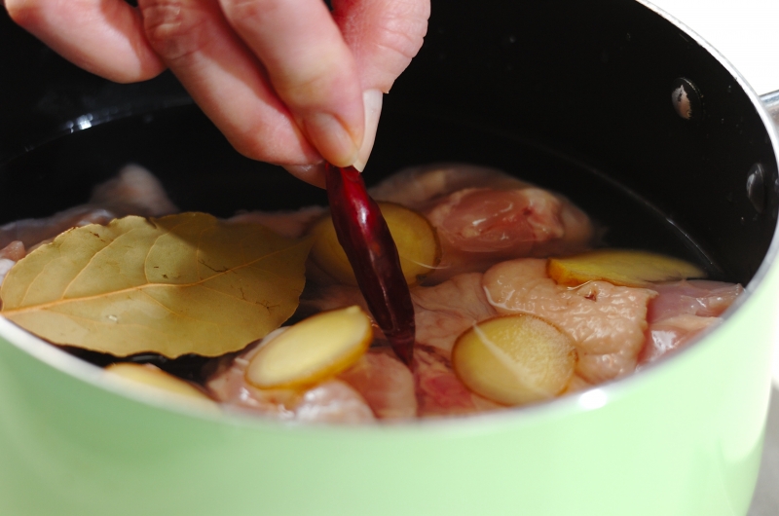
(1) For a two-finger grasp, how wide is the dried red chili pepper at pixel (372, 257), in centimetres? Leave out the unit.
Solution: 1.1
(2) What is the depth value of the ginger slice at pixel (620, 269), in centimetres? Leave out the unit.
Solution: 31.7
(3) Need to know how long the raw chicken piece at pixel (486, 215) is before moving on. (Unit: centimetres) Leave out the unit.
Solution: 6.4
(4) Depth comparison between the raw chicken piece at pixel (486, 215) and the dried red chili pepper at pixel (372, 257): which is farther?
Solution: raw chicken piece
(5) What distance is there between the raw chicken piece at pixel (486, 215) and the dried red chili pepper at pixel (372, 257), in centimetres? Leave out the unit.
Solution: 6.2
